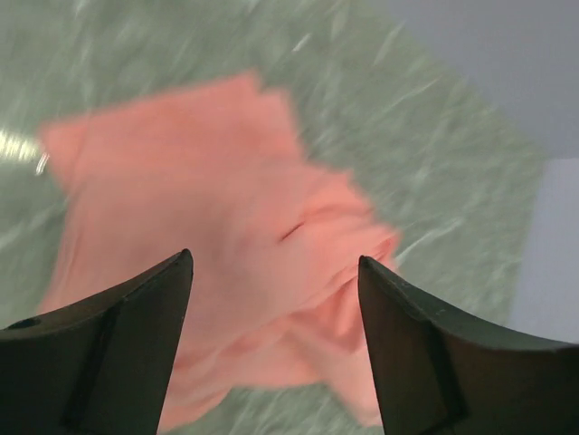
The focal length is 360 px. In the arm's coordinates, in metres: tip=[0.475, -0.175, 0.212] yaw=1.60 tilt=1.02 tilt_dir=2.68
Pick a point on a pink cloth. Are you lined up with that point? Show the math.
Pink cloth: at (200, 169)
Spot straight below the gripper: (151, 235)
Gap right in the picture ≈ 0.039 m
Gap up in the picture ≈ 0.056 m
Picture right, in the arm's axes = (cos(yaw), sin(yaw)) = (cos(1.60), sin(1.60)) = (-0.029, 1.000)
Picture up, in the arm's axes = (-sin(yaw), cos(yaw)) = (-1.000, -0.029)
Move = gap right × picture right + gap up × picture up = 0.039 × (-0.029, 1.000) + 0.056 × (-1.000, -0.029) = (-0.057, 0.037) m
Target = tip + move = (0.475, -0.175) + (-0.057, 0.037) = (0.418, -0.138) m
Length of the move = √((-0.057)² + 0.037²) = 0.068 m
Lined up (within 0.02 m)? 0.068 ≥ 0.02, so no
